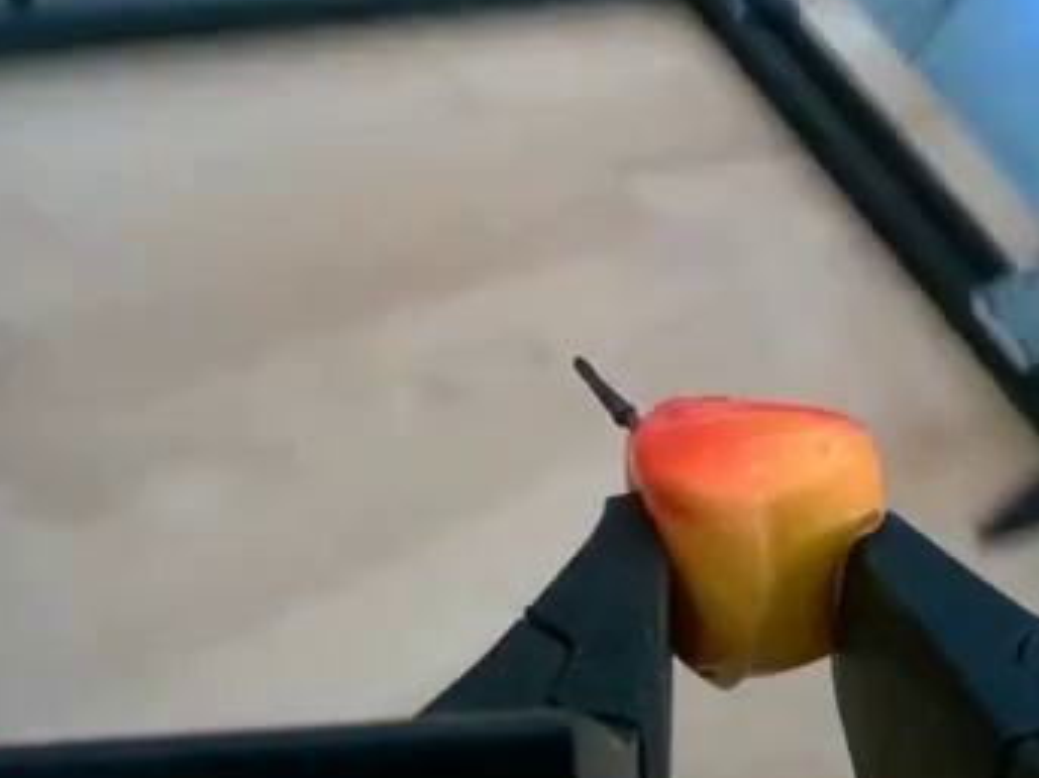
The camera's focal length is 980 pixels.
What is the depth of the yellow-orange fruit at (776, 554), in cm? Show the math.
Actual span ≈ 2.7 cm
Edges: (735, 401), (805, 661)
Span in the image = √((805 − 735)² + (661 − 401)²) = 269 px
Distance from the camera = focal length × actual span / span in the image = 980 × 2.7 / 269 = 9.8 cm
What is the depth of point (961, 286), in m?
0.60
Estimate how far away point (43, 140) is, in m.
0.38
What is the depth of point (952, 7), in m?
2.95
